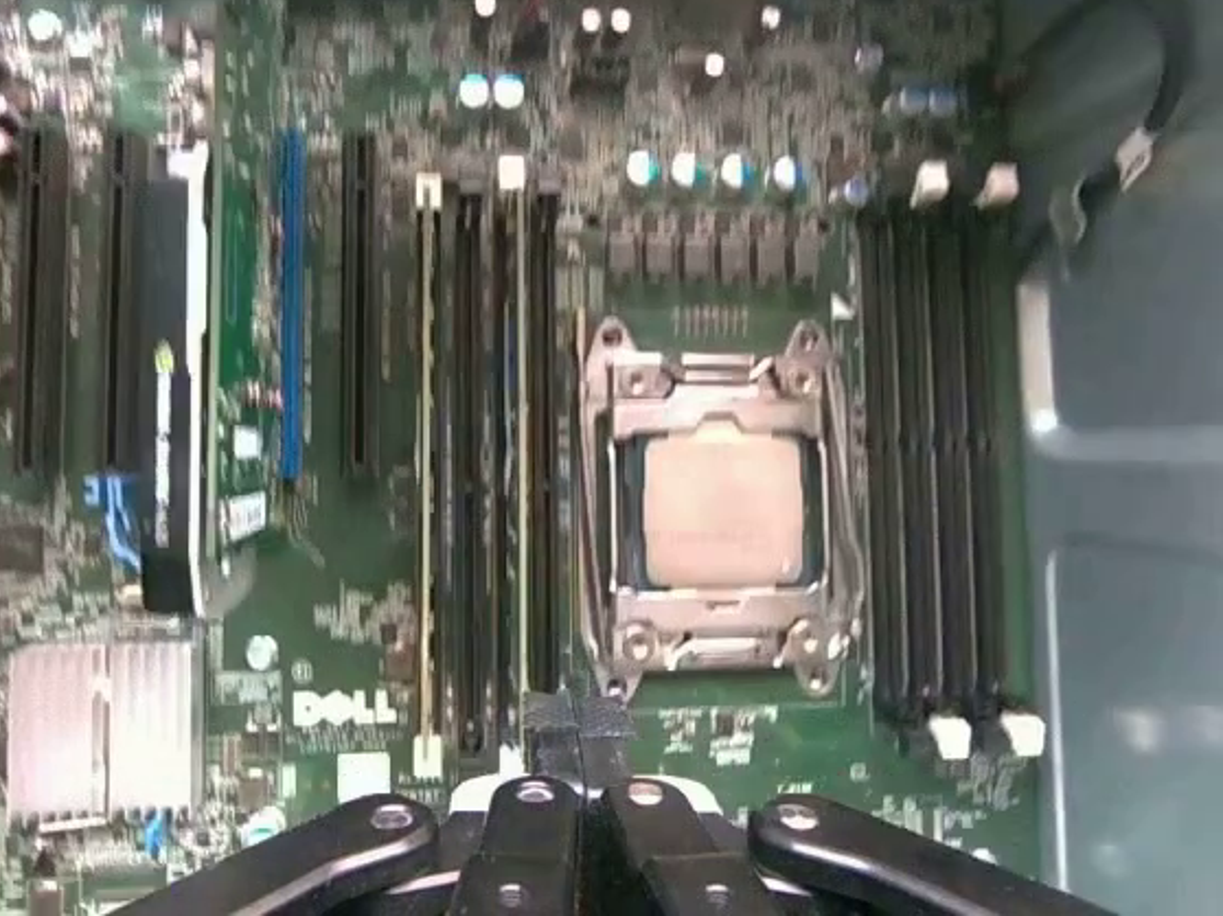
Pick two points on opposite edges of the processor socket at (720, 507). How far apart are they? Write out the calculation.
Physical size ≈ 8.4 cm
Opposite edges: (719, 357), (722, 670)
Size in the image = √((722 − 719)² + (670 − 357)²) = 313 px
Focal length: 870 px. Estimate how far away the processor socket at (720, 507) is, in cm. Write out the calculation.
Distance from the camera = focal length × physical size ÷ size in the image = 870 × 8.4 ÷ 313 = 23.3 cm
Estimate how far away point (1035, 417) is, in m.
0.245
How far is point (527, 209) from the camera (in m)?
0.233
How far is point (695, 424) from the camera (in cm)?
23.3
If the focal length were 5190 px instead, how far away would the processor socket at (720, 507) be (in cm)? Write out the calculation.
Distance from the camera = focal length × physical size ÷ size in the image = 5190 × 8.4 ÷ 313 = 139.3 cm
